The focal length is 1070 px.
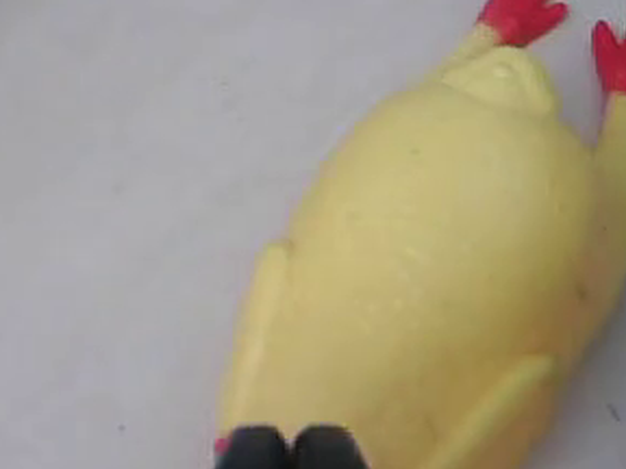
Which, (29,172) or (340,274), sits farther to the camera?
(29,172)

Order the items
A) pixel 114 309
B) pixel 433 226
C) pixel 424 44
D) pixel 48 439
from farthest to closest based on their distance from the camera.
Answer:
pixel 424 44 > pixel 114 309 > pixel 48 439 > pixel 433 226

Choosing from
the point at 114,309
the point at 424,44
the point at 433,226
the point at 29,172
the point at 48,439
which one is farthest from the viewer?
the point at 424,44

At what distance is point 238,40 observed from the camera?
0.373m

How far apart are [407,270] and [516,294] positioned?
2.6cm

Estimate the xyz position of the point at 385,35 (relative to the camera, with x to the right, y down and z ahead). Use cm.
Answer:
(2.6, -7.0, 37.7)

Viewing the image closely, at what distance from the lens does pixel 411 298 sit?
24.5 cm

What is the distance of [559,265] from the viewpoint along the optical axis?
257 millimetres

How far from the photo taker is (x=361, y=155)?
0.868 ft

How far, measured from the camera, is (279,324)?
0.824 ft

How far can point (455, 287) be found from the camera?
0.246 metres

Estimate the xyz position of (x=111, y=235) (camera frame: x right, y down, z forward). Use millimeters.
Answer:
(-62, 0, 326)

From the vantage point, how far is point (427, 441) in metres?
0.243

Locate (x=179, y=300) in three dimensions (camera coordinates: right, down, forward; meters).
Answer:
(-0.039, 0.020, 0.314)

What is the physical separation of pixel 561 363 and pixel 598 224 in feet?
0.121

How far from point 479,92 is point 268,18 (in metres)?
0.136

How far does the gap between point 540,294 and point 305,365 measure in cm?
5.8

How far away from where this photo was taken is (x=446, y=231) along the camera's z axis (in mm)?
249

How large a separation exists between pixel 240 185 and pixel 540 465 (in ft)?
0.406

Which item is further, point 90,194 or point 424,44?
point 424,44

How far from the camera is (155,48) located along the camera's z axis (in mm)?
369

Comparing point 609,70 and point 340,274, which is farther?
point 609,70

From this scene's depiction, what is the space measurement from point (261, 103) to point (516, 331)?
5.57 inches
